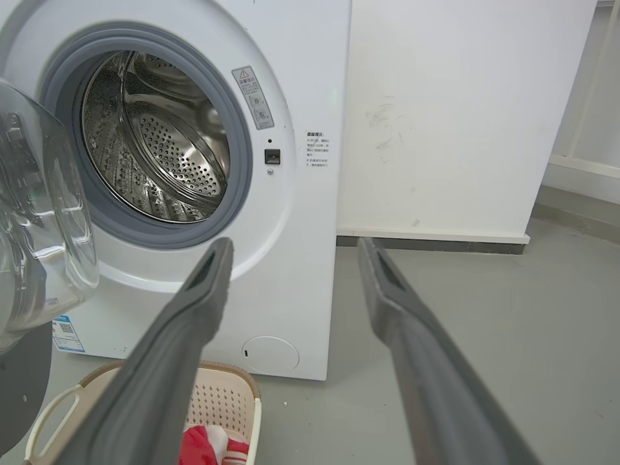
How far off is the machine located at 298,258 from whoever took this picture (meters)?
Roughly 0.511 meters.

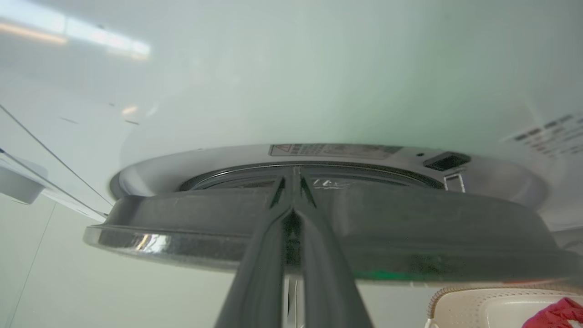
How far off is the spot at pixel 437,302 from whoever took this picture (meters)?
Roughly 0.449 meters.

